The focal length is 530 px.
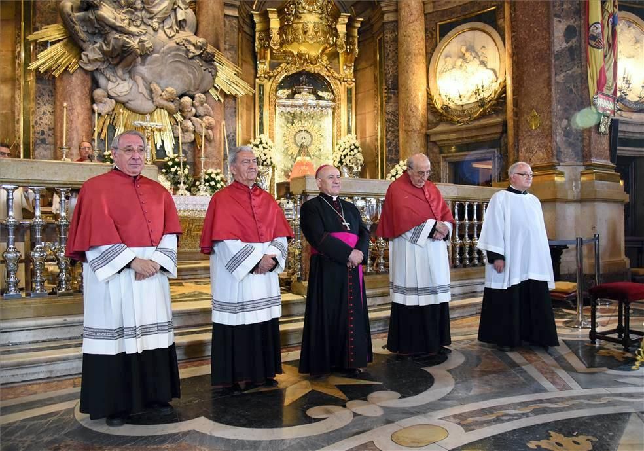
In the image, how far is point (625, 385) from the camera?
399 centimetres

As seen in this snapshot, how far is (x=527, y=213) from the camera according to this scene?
209 inches

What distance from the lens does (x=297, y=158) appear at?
44.1 ft

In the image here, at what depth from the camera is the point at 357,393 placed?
388cm

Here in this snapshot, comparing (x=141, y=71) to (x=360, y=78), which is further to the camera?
(x=360, y=78)

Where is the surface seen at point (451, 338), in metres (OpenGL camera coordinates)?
(1.38, -1.20, -5.65)

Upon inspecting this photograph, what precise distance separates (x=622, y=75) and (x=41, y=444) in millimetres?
12009

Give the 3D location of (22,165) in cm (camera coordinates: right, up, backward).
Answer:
(-253, 51, -449)

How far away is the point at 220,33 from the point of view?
11633mm

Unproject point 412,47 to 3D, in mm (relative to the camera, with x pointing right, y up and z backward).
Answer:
(2086, 4097, -12242)

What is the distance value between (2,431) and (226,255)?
5.71 feet

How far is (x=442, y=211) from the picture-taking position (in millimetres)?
5168

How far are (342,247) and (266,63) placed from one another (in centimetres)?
1013

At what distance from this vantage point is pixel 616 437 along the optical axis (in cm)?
302

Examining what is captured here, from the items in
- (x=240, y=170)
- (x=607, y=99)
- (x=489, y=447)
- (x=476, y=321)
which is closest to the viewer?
(x=489, y=447)

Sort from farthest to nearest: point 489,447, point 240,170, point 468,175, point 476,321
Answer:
point 468,175 → point 476,321 → point 240,170 → point 489,447

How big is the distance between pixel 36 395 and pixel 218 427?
62.1 inches

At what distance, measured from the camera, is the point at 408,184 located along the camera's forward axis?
5086 millimetres

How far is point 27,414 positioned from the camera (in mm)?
3475

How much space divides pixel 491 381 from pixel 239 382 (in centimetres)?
195

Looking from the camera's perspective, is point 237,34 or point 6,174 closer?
point 6,174

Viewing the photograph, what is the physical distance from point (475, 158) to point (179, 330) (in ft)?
27.8

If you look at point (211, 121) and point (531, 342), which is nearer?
point (531, 342)
